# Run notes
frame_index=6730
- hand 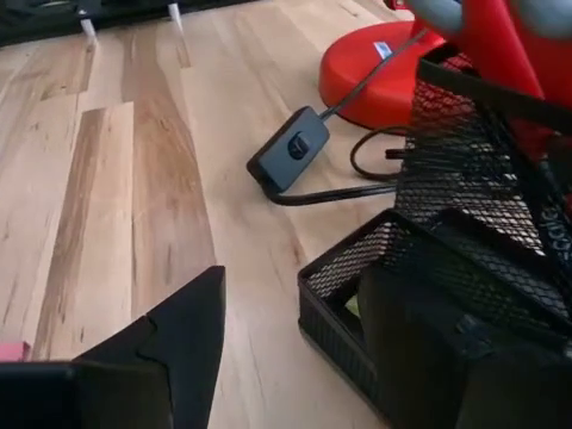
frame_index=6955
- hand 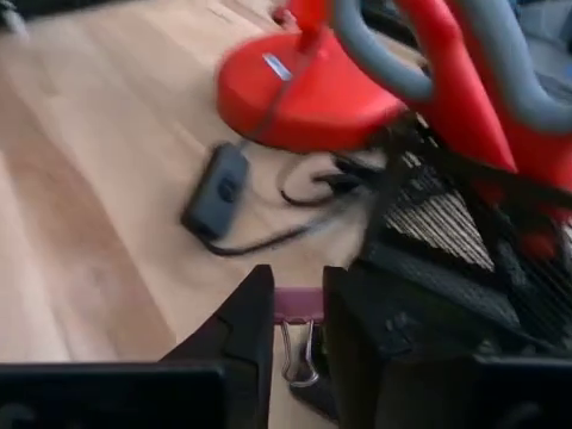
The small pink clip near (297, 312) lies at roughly 10.1 cm from the camera.
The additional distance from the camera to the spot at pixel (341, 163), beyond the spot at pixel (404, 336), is 17.7 cm.
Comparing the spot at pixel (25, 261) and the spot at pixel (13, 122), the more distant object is the spot at pixel (13, 122).
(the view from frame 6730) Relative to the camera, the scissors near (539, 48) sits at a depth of 9.2 cm.
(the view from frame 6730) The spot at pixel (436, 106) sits 12.4 cm from the camera.
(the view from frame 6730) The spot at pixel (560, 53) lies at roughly 8.8 cm from the camera.
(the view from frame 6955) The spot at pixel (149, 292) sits 18.9 cm from the camera.
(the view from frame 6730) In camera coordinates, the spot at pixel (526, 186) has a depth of 12.8 cm.
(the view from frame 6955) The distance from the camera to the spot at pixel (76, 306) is 18.2 cm.
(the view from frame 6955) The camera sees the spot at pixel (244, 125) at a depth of 27.4 cm.
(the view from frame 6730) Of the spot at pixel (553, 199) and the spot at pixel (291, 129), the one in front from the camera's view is the spot at pixel (553, 199).
